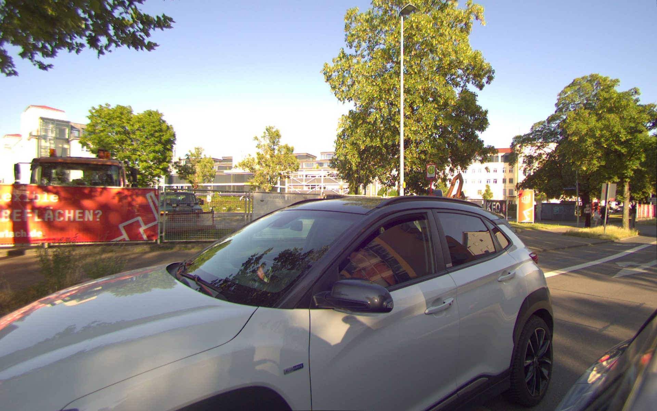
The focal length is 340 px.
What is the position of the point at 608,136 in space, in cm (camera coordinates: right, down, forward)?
(1671, -367, 1995)

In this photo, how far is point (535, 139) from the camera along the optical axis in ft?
126

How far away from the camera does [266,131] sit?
31.4m

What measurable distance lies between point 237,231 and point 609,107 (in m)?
26.3

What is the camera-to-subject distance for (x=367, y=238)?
12.2 ft

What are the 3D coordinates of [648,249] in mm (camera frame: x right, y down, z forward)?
(12408, 1753, 12970)

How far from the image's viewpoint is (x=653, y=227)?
25236 mm

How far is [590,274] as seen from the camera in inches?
307

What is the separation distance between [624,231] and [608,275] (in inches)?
632

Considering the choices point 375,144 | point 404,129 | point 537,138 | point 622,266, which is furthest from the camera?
point 537,138

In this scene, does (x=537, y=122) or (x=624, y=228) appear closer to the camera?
(x=624, y=228)

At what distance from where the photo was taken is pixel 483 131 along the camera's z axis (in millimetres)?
15265

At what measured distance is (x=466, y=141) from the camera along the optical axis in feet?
49.7

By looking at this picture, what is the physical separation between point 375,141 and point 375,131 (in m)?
0.57

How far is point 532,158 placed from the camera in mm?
39028

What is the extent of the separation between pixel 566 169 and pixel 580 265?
99.5 ft

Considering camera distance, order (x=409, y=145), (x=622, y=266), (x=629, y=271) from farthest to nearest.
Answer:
(x=409, y=145), (x=622, y=266), (x=629, y=271)

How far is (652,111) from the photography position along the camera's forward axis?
59.8ft

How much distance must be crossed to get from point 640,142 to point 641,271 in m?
16.0

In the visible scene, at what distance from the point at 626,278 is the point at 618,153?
21093mm

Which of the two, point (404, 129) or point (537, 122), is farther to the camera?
point (537, 122)

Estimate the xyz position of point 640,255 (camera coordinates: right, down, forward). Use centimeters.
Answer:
(1039, 171, 1116)

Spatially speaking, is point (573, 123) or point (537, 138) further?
point (537, 138)
